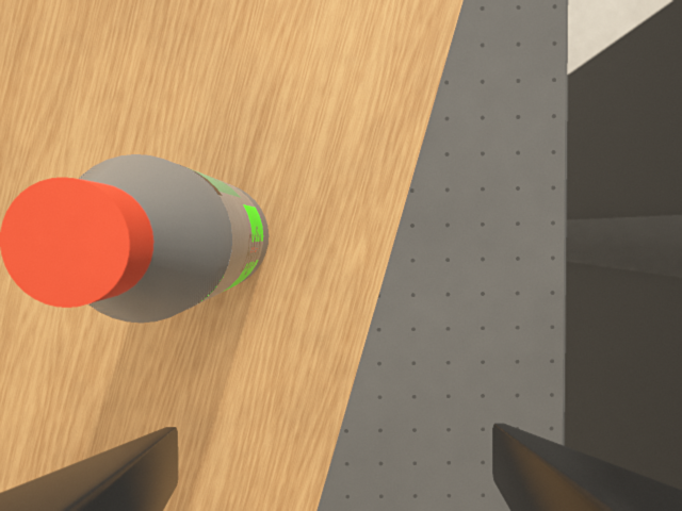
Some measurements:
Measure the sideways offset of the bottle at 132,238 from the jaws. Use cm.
Left: 4.7 cm
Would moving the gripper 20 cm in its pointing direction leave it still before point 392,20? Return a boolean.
False
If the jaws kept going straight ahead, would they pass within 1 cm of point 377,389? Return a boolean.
False
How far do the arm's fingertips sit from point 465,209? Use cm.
13.6 cm
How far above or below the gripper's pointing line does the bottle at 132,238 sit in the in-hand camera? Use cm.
Up: 6.1 cm
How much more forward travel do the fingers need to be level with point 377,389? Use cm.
9.6 cm
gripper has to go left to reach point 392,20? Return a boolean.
False
